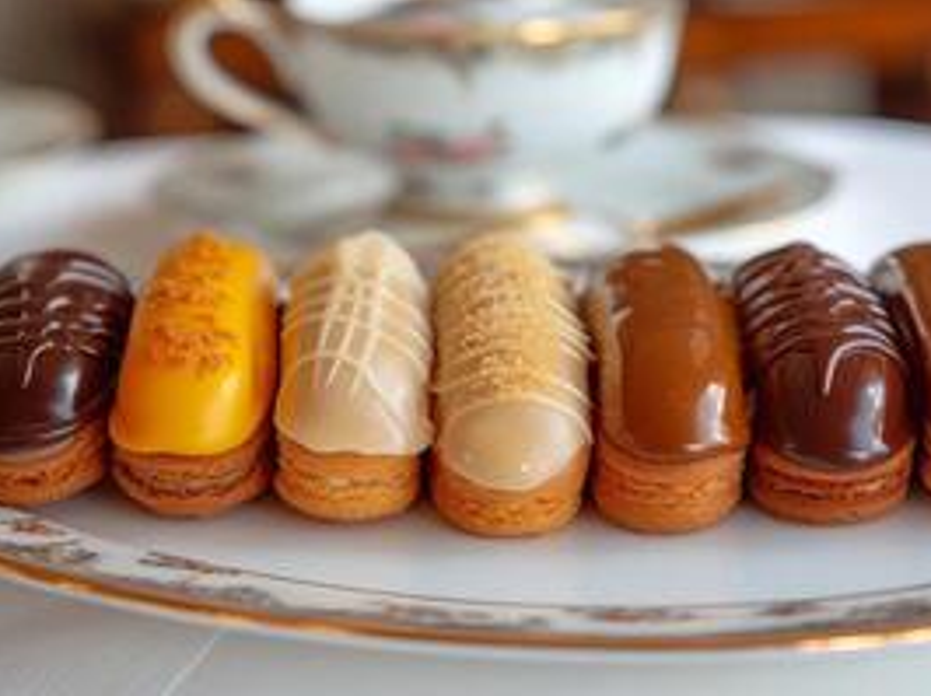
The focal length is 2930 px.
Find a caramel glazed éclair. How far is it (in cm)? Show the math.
Location: (355, 382)
Opposite edges: (344, 519), (369, 232)
Span in pixels = √((369 − 344)² + (519 − 232)²) = 288 px
True span ≈ 5.1 cm
Depth = focal length × true span / span in pixels = 2930 × 5.1 / 288 = 51.9 cm
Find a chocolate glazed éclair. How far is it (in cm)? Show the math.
Location: (666, 393)
Opposite edges: (656, 250), (673, 529)
Span in pixels = √((673 − 656)² + (529 − 250)²) = 280 px
True span ≈ 4.9 cm
Depth = focal length × true span / span in pixels = 2930 × 4.9 / 280 = 51.3 cm
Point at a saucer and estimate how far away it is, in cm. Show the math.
Location: (565, 229)
Opposite edges: (159, 194), (831, 187)
Span in pixels = √((831 − 159)² + (194 − 187)²) = 672 px
True span ≈ 17.2 cm
Depth = focal length × true span / span in pixels = 2930 × 17.2 / 672 = 75.0 cm
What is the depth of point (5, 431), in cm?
51.4
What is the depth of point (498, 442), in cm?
50.6
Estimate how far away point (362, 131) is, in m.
0.72
